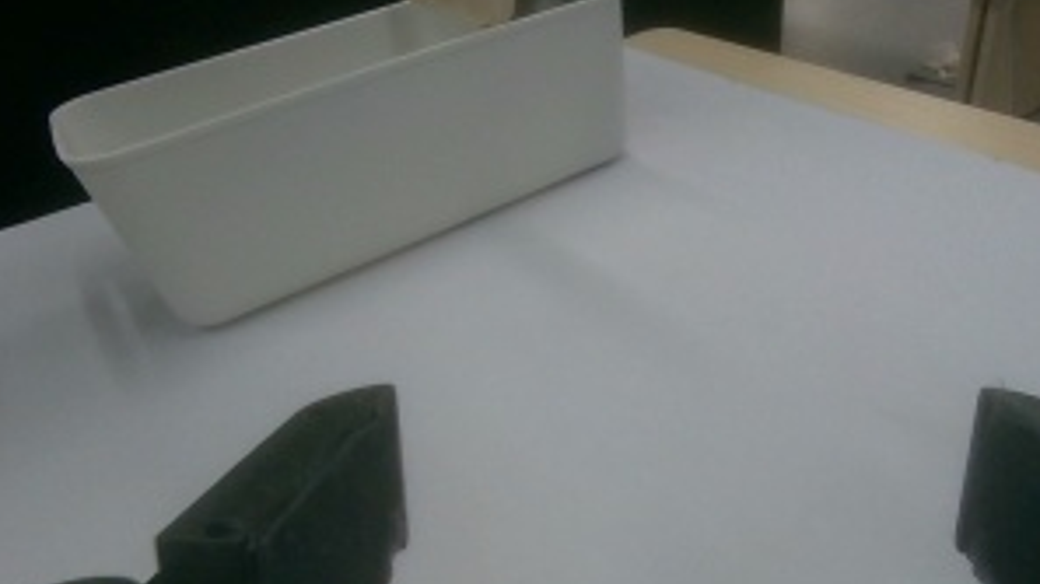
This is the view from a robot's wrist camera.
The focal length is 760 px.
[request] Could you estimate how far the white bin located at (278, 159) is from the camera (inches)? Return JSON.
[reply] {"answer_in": 13.3}
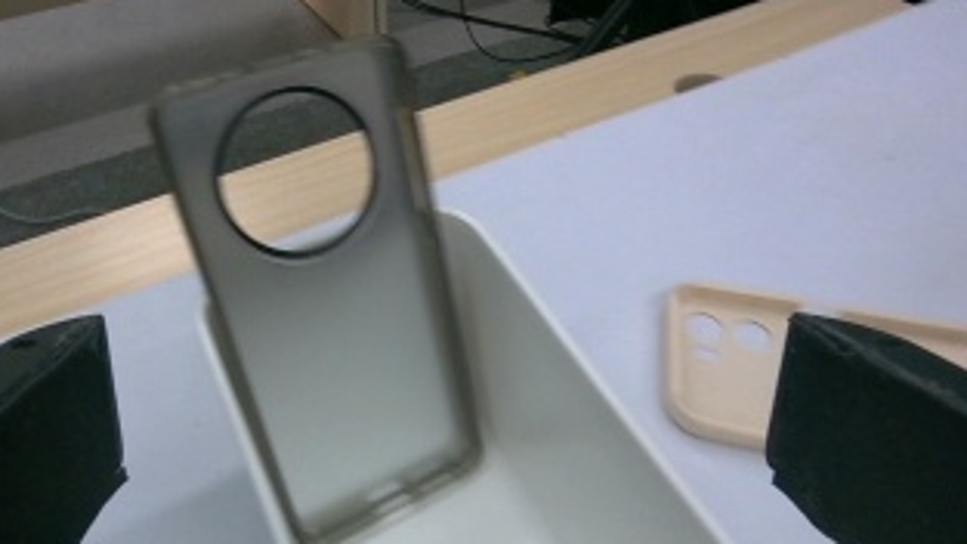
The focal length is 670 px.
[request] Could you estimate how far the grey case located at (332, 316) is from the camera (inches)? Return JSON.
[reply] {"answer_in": 8.7}
